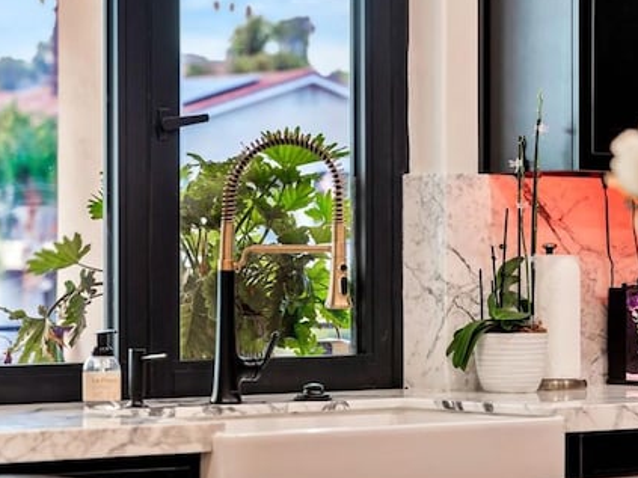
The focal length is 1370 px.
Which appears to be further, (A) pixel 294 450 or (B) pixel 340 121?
(B) pixel 340 121

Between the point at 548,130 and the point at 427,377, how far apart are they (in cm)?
70

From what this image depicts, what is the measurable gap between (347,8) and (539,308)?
3.12ft

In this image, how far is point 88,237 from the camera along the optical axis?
363cm

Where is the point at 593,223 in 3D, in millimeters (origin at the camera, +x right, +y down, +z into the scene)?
(749, -41, 3772)

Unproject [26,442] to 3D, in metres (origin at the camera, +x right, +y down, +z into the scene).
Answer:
(-0.55, 0.38, 2.53)

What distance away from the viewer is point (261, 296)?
3518mm

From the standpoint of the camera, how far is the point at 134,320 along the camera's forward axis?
329 cm

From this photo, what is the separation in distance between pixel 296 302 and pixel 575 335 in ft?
2.35

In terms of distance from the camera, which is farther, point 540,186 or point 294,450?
point 540,186

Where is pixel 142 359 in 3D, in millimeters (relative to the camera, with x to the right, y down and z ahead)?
(-403, 276, 3108)

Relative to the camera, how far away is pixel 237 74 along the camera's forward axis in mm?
3598

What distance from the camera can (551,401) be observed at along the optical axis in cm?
316

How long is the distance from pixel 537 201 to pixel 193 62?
3.17 feet

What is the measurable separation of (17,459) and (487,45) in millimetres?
1826

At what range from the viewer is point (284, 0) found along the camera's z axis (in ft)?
12.0

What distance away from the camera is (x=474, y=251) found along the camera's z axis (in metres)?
3.56

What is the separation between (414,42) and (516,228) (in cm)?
56

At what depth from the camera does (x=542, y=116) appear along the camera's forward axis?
352 centimetres

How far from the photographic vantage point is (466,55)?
362 cm

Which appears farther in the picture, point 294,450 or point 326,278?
point 326,278
